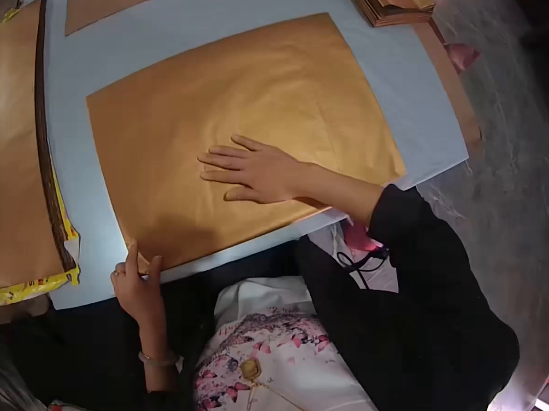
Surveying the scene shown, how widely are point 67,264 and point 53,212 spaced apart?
0.099 metres

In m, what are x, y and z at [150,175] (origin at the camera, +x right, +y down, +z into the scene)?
(-0.201, -0.048, 0.428)

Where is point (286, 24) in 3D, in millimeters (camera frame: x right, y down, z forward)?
(29, -330, 441)

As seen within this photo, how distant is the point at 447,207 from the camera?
1.036m

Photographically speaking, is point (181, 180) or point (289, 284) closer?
point (181, 180)

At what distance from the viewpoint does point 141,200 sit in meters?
0.428

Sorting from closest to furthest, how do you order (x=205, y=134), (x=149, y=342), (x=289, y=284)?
1. (x=149, y=342)
2. (x=205, y=134)
3. (x=289, y=284)

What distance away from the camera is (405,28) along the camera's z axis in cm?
48.2

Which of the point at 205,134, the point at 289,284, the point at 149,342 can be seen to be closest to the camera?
the point at 149,342

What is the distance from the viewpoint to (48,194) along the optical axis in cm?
39.0

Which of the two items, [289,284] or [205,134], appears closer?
[205,134]

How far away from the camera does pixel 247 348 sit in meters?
0.275

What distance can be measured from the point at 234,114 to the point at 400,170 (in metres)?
0.313

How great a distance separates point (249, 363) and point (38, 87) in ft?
2.052

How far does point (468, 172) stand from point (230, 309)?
47.69 inches

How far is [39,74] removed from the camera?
0.392m

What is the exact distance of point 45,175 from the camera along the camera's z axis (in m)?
0.389

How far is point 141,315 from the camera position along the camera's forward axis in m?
0.375

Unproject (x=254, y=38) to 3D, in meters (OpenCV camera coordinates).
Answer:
(-0.029, -0.290, 0.431)

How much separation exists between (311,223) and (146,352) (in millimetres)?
348

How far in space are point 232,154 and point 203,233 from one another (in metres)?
0.136

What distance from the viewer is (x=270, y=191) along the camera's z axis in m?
0.417
